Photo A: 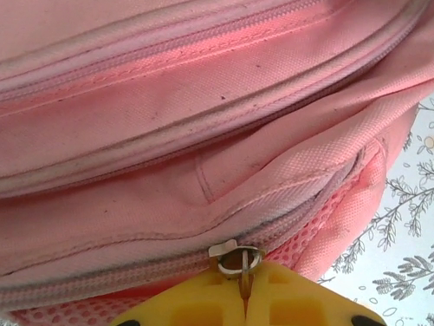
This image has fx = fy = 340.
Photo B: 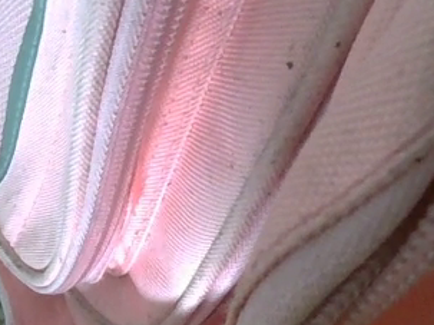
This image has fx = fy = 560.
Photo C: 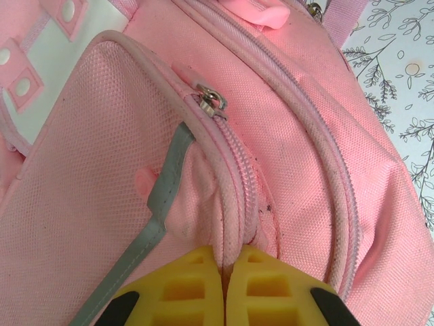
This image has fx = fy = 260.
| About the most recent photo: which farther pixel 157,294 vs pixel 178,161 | pixel 178,161 |
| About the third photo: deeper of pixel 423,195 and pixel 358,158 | pixel 423,195 |
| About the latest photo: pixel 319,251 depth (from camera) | 9.3 cm |
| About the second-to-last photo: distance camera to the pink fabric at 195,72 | 11.9 cm |
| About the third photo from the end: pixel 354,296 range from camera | 21.4 cm |
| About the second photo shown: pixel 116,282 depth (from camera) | 16.4 cm |
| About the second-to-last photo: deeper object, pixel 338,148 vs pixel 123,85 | pixel 123,85 |
